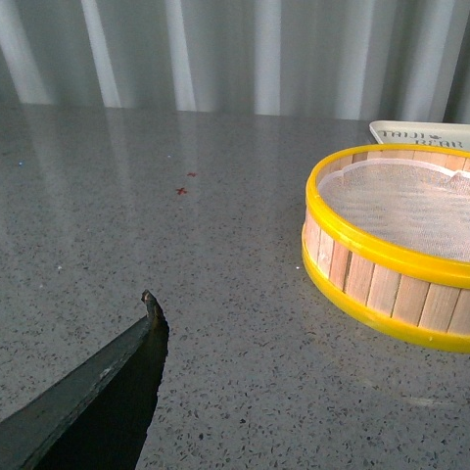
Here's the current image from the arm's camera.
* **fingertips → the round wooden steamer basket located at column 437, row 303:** 16 cm.
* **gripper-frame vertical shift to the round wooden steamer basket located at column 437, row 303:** Down: 8 cm.
